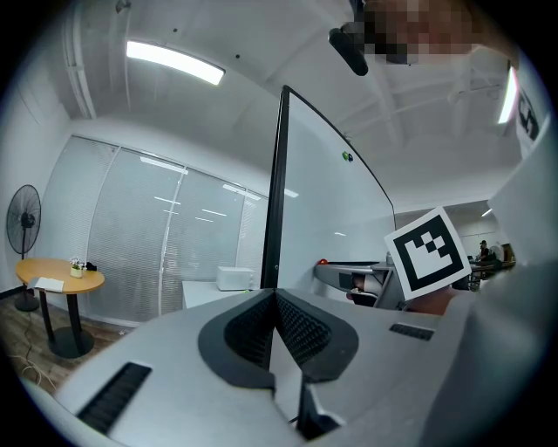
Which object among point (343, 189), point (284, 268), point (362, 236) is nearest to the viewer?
point (284, 268)

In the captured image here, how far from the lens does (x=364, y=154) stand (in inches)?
102.16

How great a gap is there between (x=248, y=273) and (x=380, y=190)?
71.25 inches

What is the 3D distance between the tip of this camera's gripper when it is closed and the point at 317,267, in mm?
108

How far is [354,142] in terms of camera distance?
93.17 inches

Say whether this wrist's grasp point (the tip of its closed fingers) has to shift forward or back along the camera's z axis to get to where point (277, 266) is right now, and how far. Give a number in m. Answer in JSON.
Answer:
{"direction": "forward", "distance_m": 0.059}

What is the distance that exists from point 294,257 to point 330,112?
2.880 m

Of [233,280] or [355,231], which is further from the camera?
[233,280]

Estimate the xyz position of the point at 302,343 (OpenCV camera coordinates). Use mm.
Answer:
(16, 77, 66)

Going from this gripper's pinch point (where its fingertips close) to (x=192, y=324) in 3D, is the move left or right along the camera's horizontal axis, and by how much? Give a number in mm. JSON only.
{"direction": "left", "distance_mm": 51}

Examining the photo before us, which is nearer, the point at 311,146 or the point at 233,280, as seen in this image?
the point at 311,146

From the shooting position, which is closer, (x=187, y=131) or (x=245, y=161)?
(x=187, y=131)

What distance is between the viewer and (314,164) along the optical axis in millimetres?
261

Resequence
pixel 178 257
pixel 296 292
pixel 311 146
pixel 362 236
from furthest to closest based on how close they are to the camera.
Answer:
pixel 178 257
pixel 362 236
pixel 311 146
pixel 296 292

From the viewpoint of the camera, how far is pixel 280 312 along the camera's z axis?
0.300 feet

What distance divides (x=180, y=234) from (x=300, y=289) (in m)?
1.958

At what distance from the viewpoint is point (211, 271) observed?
69.13 inches

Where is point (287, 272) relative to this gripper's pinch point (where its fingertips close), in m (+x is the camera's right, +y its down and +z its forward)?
(0.005, 0.019, 0.072)

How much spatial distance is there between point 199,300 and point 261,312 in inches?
58.12

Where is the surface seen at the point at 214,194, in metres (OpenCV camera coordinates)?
(-1.029, -0.468, 1.999)

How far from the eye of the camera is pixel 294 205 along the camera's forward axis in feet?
0.683

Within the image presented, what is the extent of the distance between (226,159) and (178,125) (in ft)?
3.406

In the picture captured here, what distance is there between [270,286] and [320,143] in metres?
0.335

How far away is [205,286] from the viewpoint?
4.912 feet

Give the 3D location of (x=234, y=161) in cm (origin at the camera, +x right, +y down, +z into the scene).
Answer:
(-82.9, -116.8, 228.0)

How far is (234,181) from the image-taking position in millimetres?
2255

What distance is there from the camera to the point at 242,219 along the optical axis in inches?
88.58
